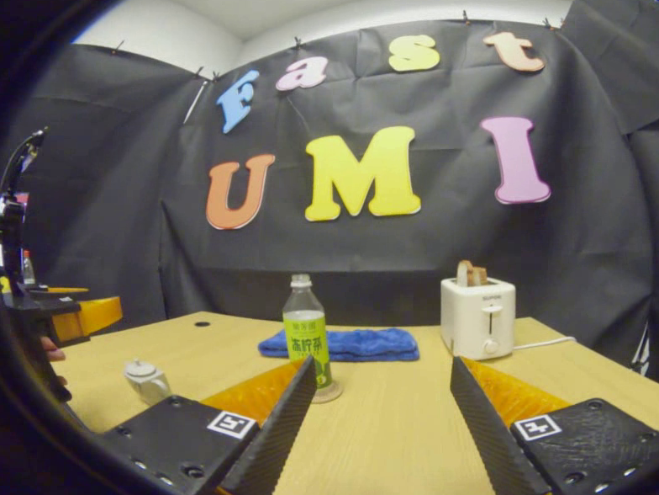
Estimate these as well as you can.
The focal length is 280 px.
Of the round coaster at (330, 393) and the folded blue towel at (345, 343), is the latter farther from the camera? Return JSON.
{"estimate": true}

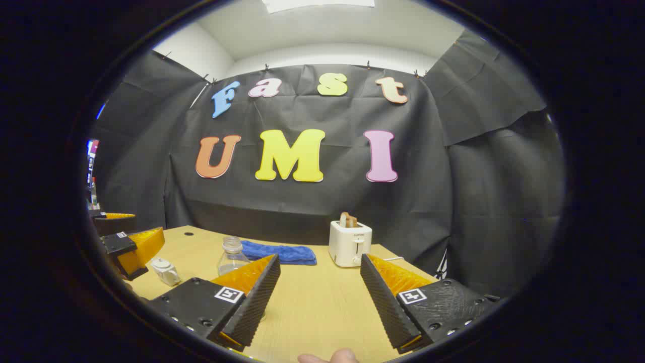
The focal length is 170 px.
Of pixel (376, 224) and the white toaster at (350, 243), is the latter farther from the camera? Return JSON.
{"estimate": false}

